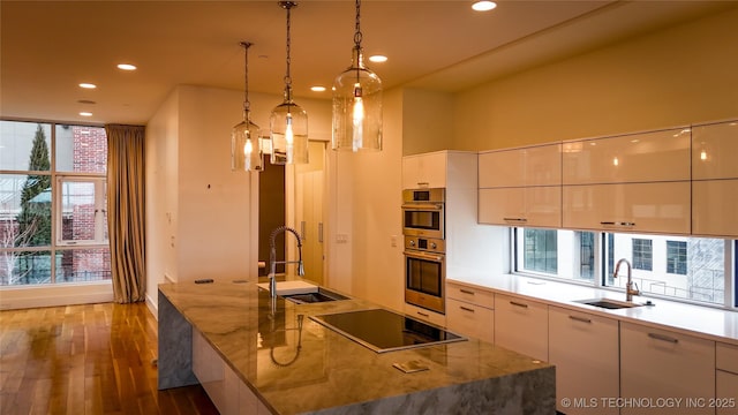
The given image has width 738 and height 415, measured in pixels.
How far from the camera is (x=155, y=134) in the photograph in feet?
23.4

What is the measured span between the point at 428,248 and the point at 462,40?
6.17 ft

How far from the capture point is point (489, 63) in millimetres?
4434

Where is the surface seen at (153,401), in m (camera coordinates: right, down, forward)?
(-1.66, 1.50, 4.06)

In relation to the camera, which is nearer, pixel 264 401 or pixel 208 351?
pixel 264 401

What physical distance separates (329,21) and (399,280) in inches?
108

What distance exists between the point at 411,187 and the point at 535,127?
1.26 meters

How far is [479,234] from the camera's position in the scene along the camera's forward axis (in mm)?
4840

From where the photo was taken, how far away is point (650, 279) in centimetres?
378

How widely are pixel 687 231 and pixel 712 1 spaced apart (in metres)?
1.36

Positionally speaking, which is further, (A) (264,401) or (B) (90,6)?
(B) (90,6)

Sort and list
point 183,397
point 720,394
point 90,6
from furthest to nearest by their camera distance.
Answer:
1. point 183,397
2. point 90,6
3. point 720,394

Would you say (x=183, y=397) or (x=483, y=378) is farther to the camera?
(x=183, y=397)

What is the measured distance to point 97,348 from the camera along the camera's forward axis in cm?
552

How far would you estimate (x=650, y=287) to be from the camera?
149 inches

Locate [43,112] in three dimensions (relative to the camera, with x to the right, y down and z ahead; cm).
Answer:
(-435, -127, 701)

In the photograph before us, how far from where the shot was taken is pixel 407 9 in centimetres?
326

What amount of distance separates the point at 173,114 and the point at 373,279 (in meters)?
2.80

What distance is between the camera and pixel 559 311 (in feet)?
11.7

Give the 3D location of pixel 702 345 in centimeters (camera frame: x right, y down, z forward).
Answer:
(175, 72, 275)

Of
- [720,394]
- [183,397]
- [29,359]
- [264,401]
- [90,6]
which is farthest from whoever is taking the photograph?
[29,359]

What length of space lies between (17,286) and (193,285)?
5349 mm

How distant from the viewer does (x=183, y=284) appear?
410 centimetres
